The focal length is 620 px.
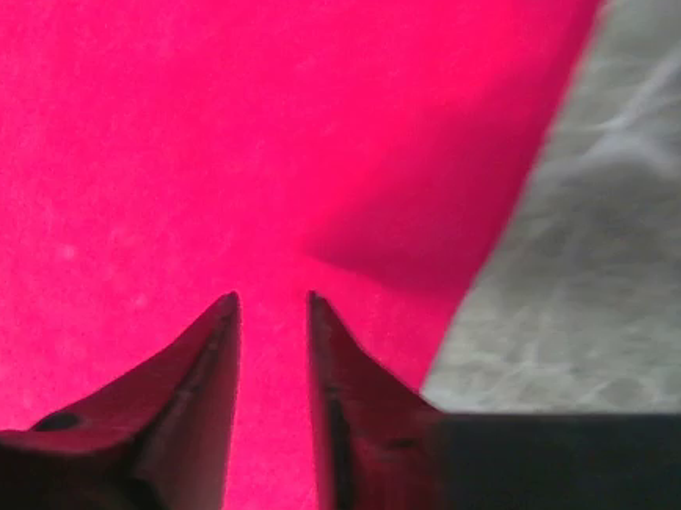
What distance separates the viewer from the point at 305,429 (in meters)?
0.209

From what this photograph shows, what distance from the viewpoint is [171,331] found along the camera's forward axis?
18.9cm

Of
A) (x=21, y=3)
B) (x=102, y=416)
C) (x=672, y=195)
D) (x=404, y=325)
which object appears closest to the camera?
(x=102, y=416)

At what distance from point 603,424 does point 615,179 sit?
5.49 inches

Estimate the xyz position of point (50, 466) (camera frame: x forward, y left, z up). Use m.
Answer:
(0.042, 0.020, -0.015)

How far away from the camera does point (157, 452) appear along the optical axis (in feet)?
0.221

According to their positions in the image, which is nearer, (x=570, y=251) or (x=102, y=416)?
(x=102, y=416)

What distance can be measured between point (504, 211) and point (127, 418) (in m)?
0.118

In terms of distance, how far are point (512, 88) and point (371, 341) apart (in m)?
0.083

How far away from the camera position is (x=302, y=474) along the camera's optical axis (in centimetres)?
22.0

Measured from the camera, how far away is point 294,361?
19.4 cm

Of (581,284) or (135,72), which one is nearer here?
(135,72)

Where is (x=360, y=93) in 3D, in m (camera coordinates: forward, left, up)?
(0.150, -0.005, 0.039)

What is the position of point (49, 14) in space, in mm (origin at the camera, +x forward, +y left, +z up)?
(140, 70, 58)

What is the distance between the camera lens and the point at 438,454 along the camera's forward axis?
33mm

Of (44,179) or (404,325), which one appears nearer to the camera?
(44,179)

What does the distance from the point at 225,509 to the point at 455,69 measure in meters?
0.177

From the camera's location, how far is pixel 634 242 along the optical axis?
0.169 metres

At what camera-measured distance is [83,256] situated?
17.6 cm

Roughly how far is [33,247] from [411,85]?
0.117 m

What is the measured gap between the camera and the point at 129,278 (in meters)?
0.179

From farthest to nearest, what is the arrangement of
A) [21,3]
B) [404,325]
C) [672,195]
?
[404,325] > [672,195] > [21,3]
